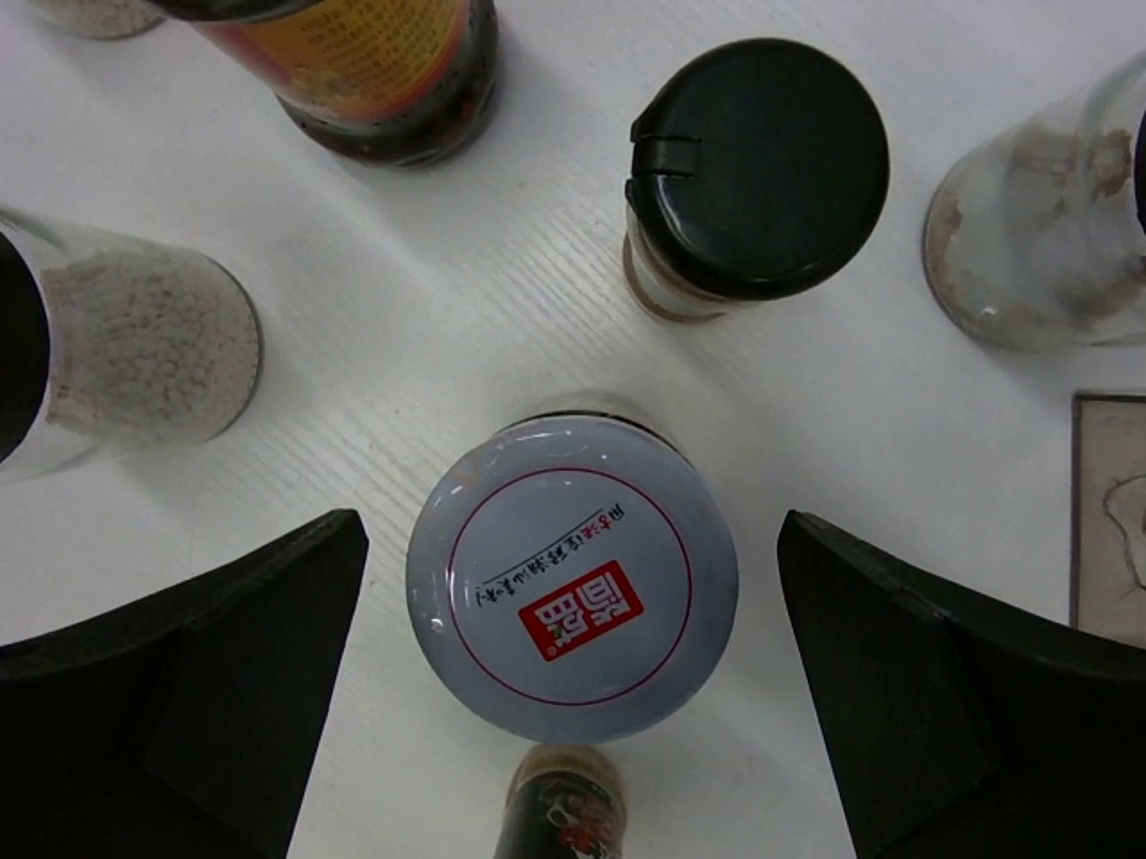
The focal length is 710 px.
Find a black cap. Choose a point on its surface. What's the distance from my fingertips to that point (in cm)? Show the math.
Where the fingertips would meet: pixel (567, 525), depth ≈ 14.9 cm
Black cap: pixel (761, 169), depth ≈ 11.0 cm
Forward = object depth − fingertip depth = 11.0 − 14.9 = -3.9 cm
Right of the fingertips ≈ 3.0 cm
Down from the fingertips ≈ -6.1 cm
Straight-line distance = √(forward² + right² + down²) = √((-3.9)² + 3.0² + (-6.1)²) = 7.8 cm
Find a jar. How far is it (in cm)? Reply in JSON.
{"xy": [129, 335], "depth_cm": 16.3}
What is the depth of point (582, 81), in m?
0.209
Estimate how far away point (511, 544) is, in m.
0.126
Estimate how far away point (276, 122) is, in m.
0.215
